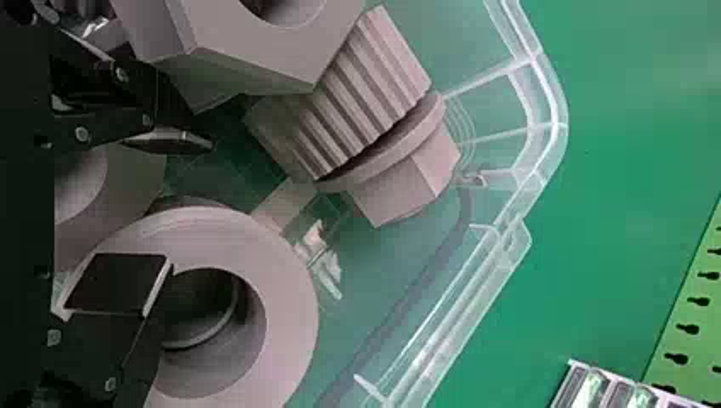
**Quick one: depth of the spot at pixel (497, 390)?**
37.0 cm

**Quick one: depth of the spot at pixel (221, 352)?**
18.2 cm

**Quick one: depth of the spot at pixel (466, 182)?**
22.2 cm

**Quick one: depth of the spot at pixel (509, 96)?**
21.2 cm

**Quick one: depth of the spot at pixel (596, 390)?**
37.4 cm

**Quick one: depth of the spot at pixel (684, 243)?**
56.5 cm

